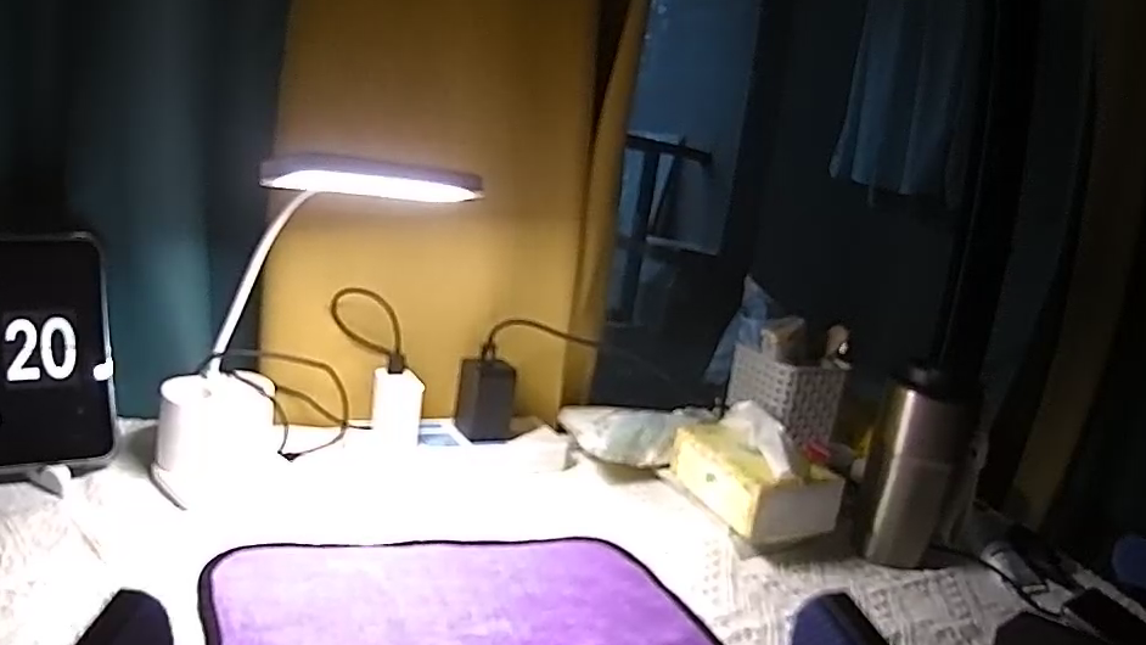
Would you say the tissue box at (774,511) is wider than 10 cm? Answer yes or no. No.
Along the horizontal axis of the image, is the tissue box at (774,511) left or right of the desk lamp? Right.
